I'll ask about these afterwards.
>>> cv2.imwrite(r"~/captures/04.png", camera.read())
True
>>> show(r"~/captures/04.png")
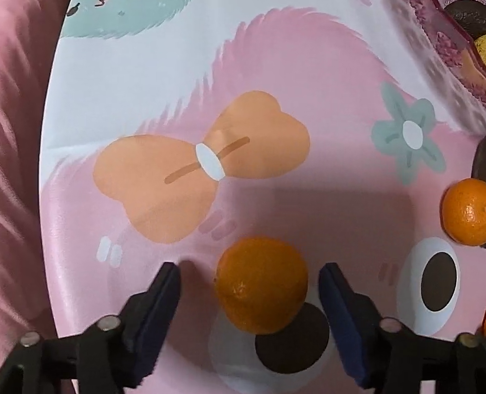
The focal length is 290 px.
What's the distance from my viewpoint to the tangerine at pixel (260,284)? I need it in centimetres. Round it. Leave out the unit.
10

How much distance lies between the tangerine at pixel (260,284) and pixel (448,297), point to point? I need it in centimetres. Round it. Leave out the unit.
16

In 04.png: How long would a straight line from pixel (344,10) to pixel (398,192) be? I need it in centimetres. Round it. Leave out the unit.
15

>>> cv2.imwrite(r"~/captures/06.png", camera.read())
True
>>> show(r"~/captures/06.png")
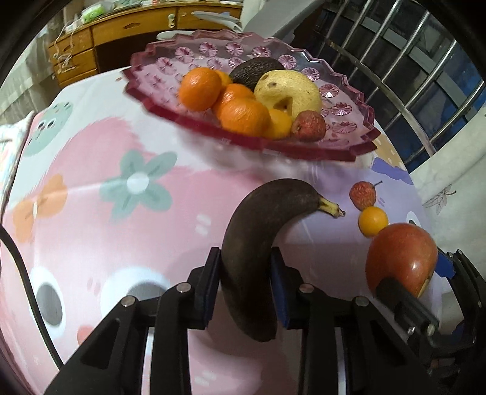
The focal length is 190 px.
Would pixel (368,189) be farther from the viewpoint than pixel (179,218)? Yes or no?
yes

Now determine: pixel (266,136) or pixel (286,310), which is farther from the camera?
pixel (266,136)

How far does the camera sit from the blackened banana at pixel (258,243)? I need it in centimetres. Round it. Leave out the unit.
11

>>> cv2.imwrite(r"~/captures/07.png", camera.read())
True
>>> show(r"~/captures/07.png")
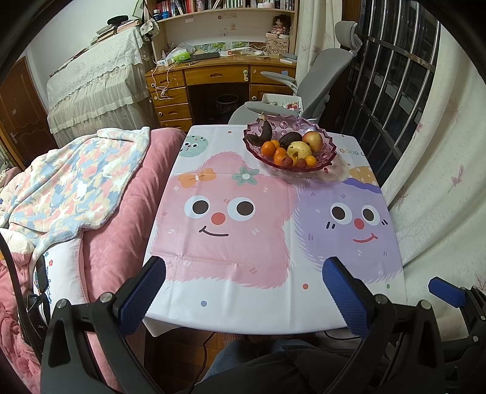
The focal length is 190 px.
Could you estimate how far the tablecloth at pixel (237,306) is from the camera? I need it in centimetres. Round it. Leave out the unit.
34

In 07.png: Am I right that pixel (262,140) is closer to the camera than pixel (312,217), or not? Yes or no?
no

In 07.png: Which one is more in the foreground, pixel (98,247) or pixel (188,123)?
pixel (98,247)

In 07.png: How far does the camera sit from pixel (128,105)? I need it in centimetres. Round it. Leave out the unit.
120

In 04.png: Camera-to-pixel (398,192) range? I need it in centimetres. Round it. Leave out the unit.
16

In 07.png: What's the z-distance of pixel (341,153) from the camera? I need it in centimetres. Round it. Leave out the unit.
58

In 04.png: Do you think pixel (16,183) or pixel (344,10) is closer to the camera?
pixel (344,10)

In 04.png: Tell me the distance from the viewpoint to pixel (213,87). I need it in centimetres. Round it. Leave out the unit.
15

